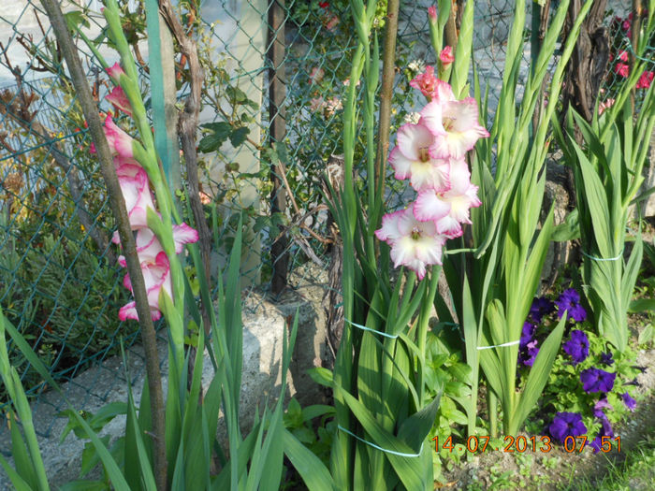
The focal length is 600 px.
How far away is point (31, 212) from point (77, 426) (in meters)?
1.46

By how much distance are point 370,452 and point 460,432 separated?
25.2 inches

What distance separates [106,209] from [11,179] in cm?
49

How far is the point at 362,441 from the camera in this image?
5.12ft

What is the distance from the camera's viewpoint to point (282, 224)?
2.03 meters

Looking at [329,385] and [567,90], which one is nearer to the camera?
[329,385]

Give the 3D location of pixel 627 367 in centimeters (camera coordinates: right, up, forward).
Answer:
(112, -45, 225)

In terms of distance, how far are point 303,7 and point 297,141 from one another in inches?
26.6

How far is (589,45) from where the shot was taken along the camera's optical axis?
251cm

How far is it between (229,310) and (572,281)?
6.53 feet

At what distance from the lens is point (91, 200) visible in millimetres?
2322

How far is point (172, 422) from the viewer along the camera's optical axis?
41.9 inches

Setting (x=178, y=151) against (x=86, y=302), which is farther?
(x=86, y=302)

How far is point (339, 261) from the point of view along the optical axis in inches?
75.0

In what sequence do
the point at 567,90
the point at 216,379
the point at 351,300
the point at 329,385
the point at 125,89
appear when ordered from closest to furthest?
the point at 125,89 < the point at 216,379 < the point at 351,300 < the point at 329,385 < the point at 567,90

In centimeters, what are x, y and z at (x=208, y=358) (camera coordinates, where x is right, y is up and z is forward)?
(-37, -35, 187)

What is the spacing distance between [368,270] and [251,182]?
29.0 inches

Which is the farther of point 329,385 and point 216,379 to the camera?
point 329,385

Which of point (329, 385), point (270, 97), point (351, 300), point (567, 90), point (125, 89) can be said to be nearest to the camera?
point (125, 89)

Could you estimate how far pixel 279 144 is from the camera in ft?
6.50

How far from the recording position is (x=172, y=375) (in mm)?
1037

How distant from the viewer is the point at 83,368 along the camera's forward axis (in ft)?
6.64

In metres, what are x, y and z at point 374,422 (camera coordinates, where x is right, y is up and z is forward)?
(0.11, -0.43, 1.46)
